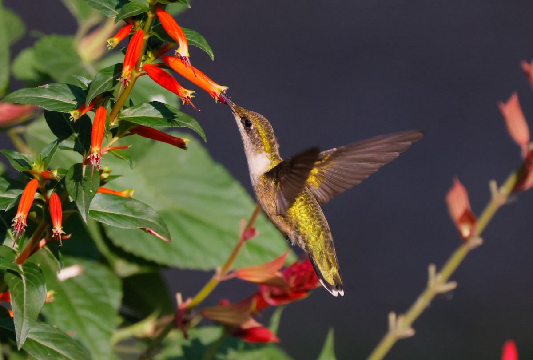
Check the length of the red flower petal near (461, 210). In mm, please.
24 mm
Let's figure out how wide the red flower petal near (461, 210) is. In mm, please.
8 mm
